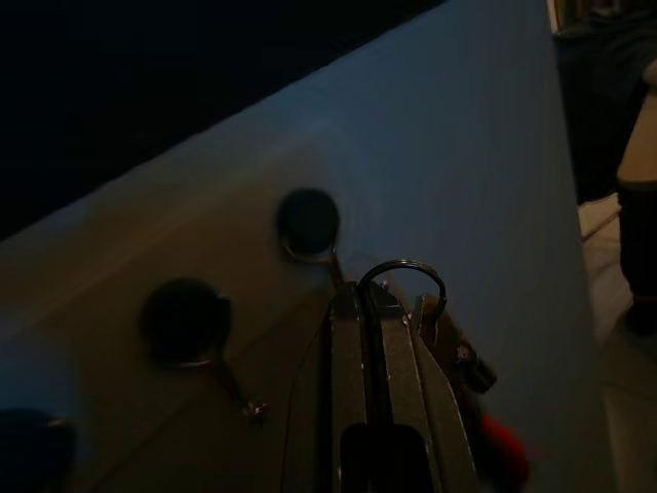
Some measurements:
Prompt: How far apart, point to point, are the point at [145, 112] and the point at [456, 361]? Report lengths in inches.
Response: Around 4in, point to point.

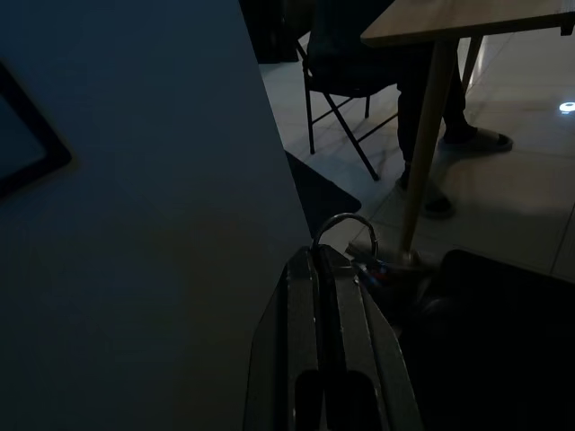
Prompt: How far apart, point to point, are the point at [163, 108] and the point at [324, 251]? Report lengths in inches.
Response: Around 11in, point to point.

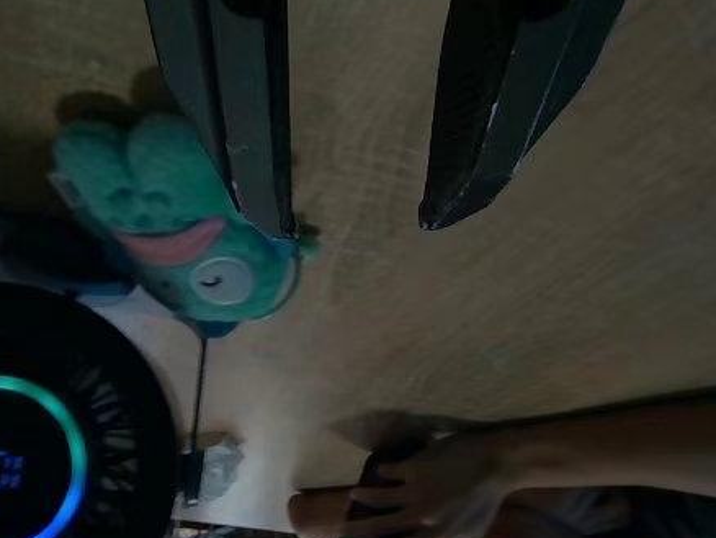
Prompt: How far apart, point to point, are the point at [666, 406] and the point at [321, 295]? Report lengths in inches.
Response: Around 11in, point to point.

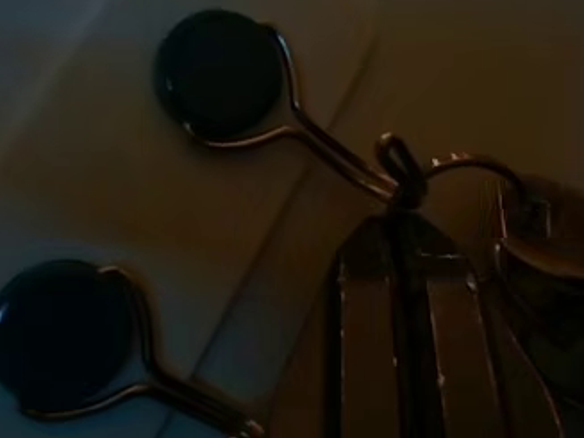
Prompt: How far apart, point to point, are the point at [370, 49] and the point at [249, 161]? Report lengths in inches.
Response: Around 1in, point to point.

